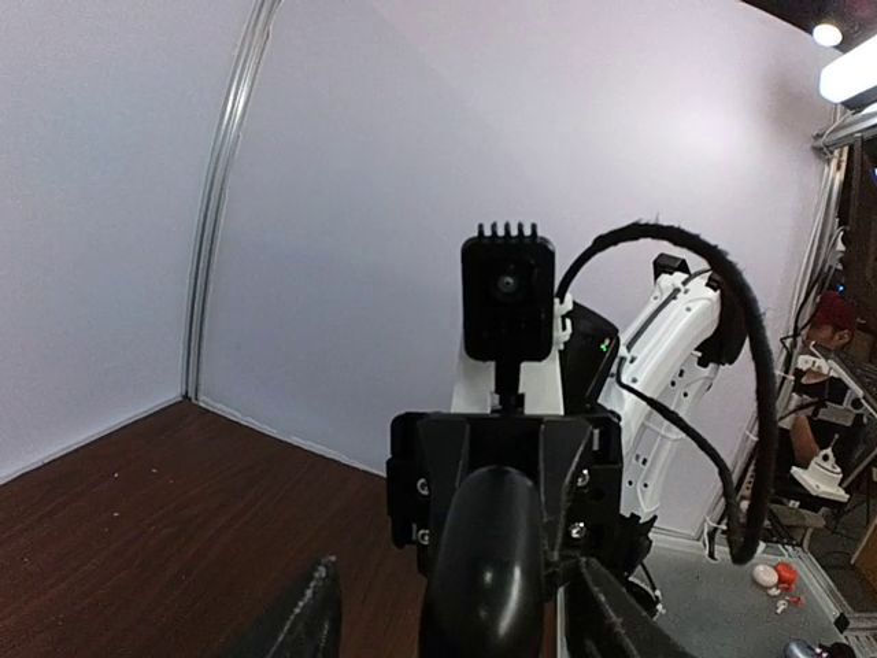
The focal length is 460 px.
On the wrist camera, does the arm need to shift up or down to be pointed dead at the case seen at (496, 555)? up
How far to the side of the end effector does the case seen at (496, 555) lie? 0.3 inches right
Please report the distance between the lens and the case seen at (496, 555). 3.2 inches
